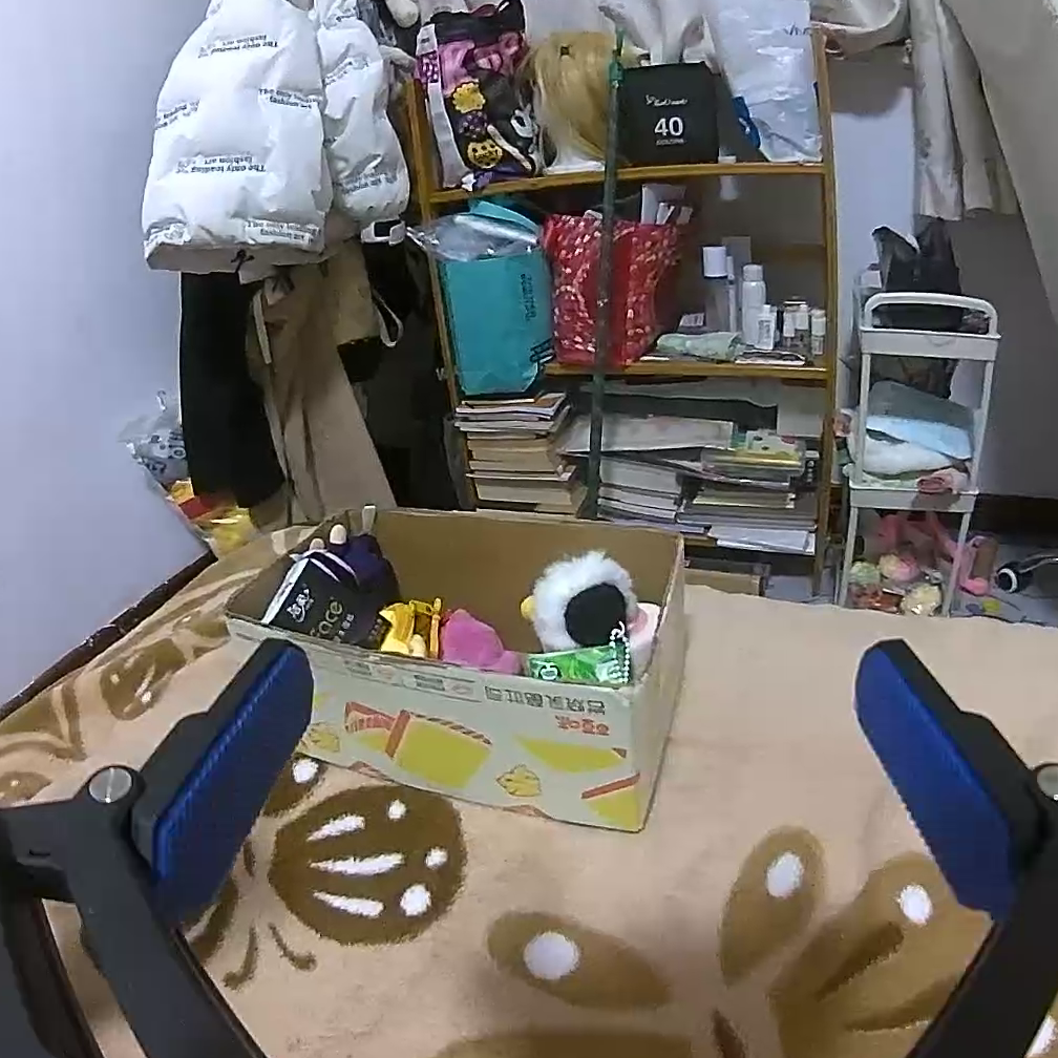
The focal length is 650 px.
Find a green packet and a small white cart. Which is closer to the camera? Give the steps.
Green packet: pixel (578, 663), depth ≈ 33.0 cm
Small white cart: pixel (882, 341), depth ≈ 77.7 cm
Compare the depths: 33.0 < 77.7
Answer: green packet
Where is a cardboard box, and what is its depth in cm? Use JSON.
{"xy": [573, 754], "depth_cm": 28.5}
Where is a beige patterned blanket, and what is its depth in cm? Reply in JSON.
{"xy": [427, 957], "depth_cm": 24.0}
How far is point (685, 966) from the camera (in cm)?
23.1
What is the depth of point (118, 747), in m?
0.36
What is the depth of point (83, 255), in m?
0.95
